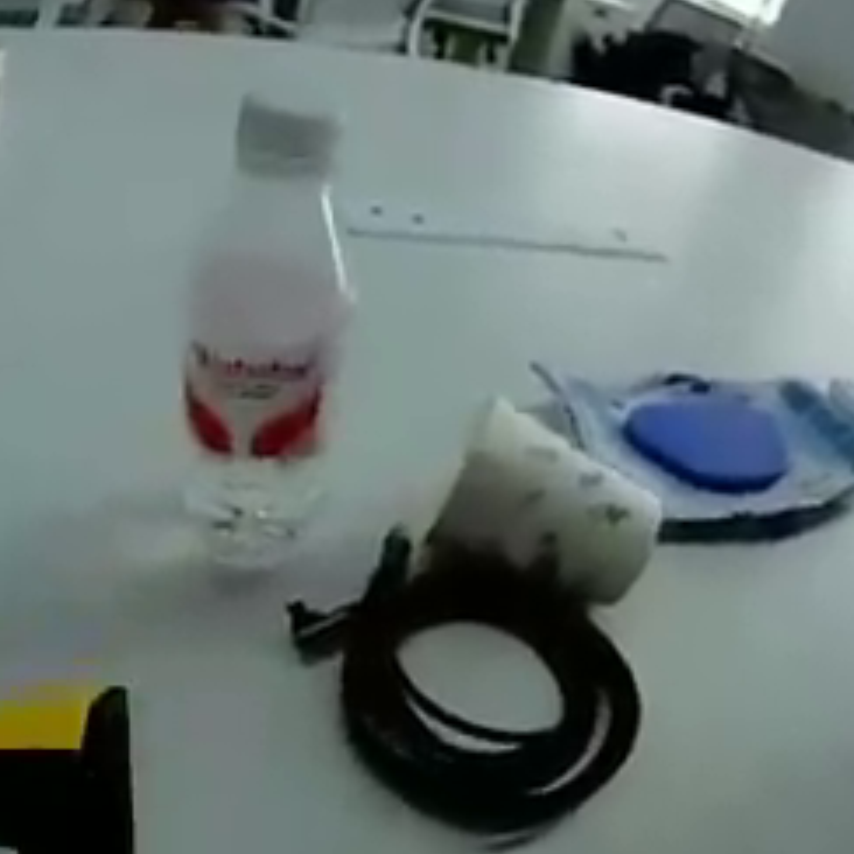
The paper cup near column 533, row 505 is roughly 4.8 centimetres across.
